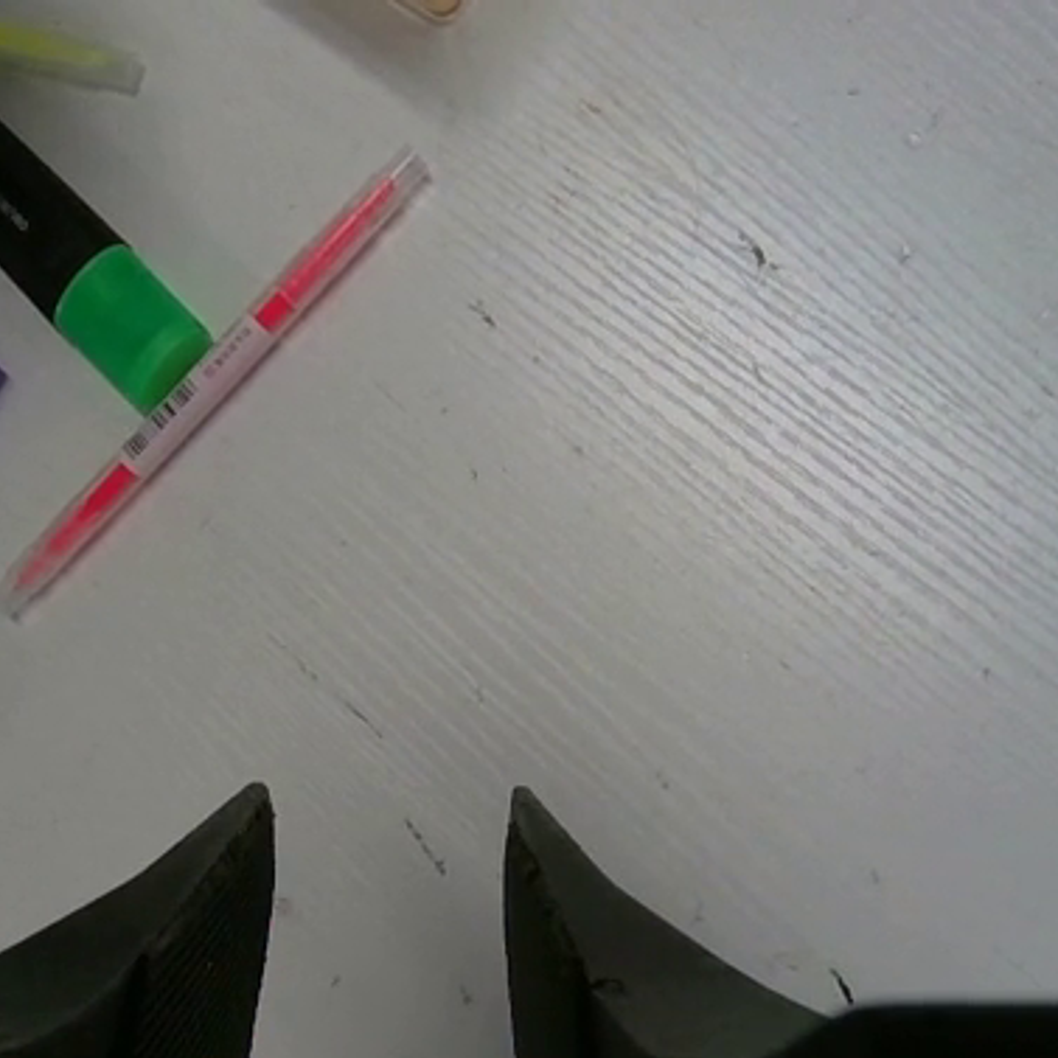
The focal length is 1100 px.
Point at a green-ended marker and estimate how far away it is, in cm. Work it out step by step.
Location: (18, 209)
Edge pixels: (6, 274), (82, 203)
Size in pixels = sqrt((82 - 6)^2 + (274 - 203)^2) = 104 px
Physical size ≈ 2.6 cm
Depth = focal length * physical size / size in pixels = 1100 * 2.6 / 104 = 27.5 cm
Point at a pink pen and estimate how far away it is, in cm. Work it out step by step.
Location: (385, 195)
Edge pixels: (1, 607), (420, 157)
Size in pixels = sqrt((420 - 1)^2 + (607 - 157)^2) = 615 px
Physical size ≈ 15.4 cm
Depth = focal length * physical size / size in pixels = 1100 * 15.4 / 615 = 27.5 cm
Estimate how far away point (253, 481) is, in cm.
27.1
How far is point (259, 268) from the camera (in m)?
0.268
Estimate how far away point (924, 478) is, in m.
0.233
